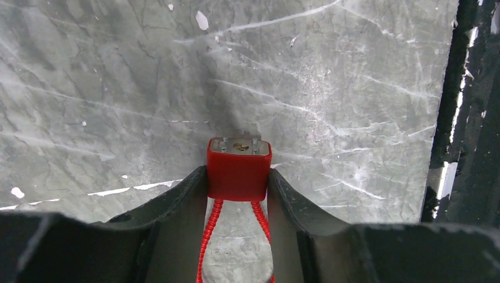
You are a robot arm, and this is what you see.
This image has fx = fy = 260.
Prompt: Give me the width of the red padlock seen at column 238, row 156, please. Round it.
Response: Roughly 0.03 meters.

